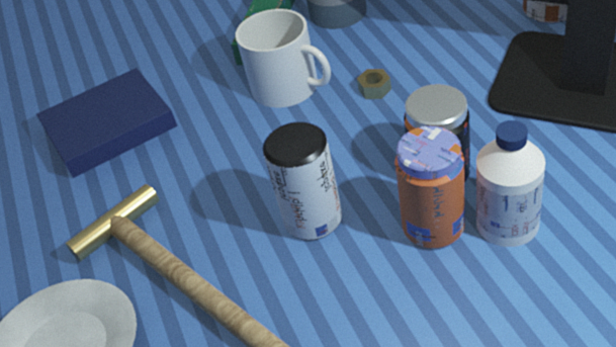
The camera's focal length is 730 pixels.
> camera to the point at [85, 168] distance pls
Approximately 94 centimetres.
> For this image, determine the depth of the jar at [431, 186].
Approximately 69 centimetres.
> Any idea how far the bottle at [509, 186] is from the point at [88, 75]?
Approximately 67 centimetres.
> Report the depth value at the mug at [281, 66].
Approximately 92 centimetres.
> The mug at [281, 66] to the point at [529, 10], how far?
Approximately 37 centimetres.
> What's the camera depth reading for the bottle at [509, 186]?
Approximately 68 centimetres.
